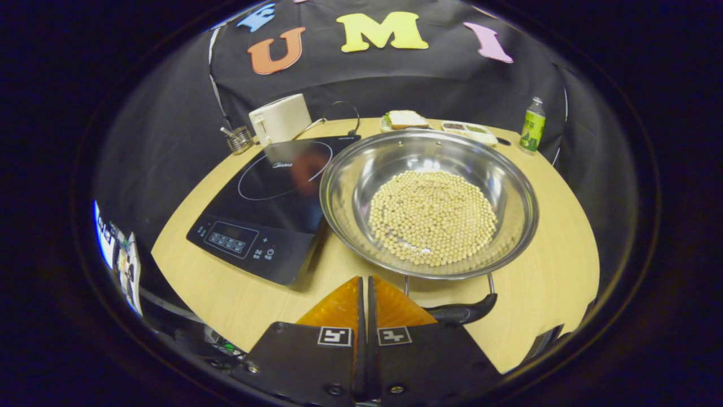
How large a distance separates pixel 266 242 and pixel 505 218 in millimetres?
321

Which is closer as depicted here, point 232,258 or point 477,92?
point 232,258

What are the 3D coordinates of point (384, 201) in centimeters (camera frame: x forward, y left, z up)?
(26.9, -3.3, 1.1)

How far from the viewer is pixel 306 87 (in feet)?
2.04

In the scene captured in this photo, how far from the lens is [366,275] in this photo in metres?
0.21

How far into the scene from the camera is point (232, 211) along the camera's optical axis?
9.66 inches

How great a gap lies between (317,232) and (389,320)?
0.488 ft

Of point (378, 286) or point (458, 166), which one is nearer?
point (378, 286)

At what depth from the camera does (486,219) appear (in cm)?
21.9

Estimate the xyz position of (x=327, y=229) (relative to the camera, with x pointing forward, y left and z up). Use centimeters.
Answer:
(26.4, 5.1, -3.6)

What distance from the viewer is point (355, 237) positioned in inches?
7.78

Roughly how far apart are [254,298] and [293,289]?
66 millimetres

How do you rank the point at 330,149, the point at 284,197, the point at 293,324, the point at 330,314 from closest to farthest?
the point at 293,324 < the point at 330,314 < the point at 284,197 < the point at 330,149

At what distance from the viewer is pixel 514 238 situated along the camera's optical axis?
0.16m

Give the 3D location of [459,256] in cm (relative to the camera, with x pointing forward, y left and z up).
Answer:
(19.1, -11.8, -6.7)

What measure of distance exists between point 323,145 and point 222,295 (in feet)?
1.25

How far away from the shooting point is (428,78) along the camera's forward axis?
1.719 feet

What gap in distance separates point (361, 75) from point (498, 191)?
71.5cm

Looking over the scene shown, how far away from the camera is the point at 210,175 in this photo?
49.1cm

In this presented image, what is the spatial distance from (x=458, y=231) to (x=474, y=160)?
0.16 metres

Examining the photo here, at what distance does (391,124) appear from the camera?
490 millimetres

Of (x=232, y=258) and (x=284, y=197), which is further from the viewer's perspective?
(x=284, y=197)

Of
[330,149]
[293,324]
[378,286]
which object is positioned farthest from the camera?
[330,149]
